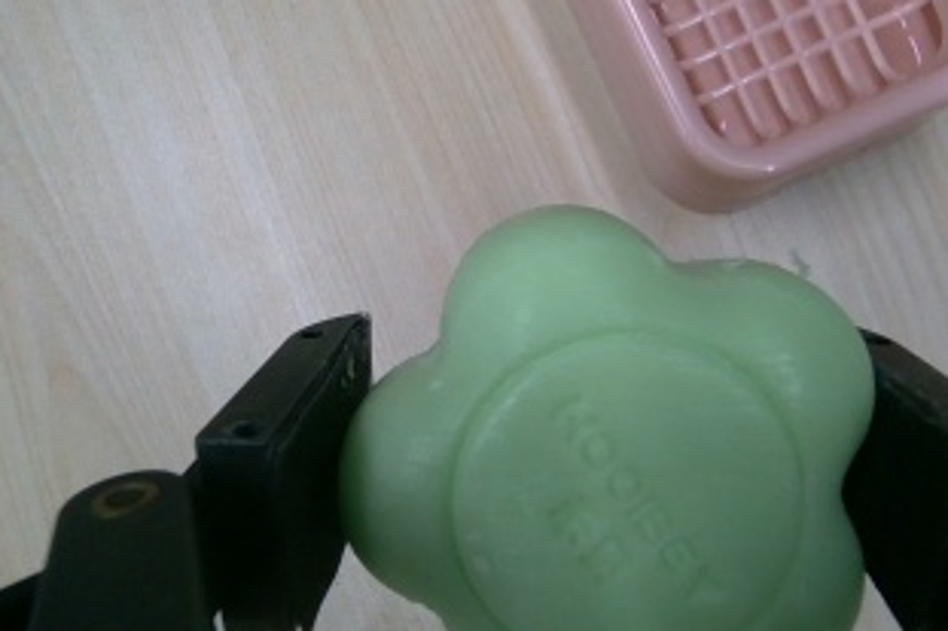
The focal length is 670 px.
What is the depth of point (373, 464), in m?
0.072
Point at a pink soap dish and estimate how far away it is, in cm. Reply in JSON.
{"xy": [781, 50], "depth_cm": 16.7}
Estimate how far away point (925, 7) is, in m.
0.162
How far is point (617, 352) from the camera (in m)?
0.066
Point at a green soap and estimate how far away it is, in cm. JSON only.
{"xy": [595, 458], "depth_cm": 6.7}
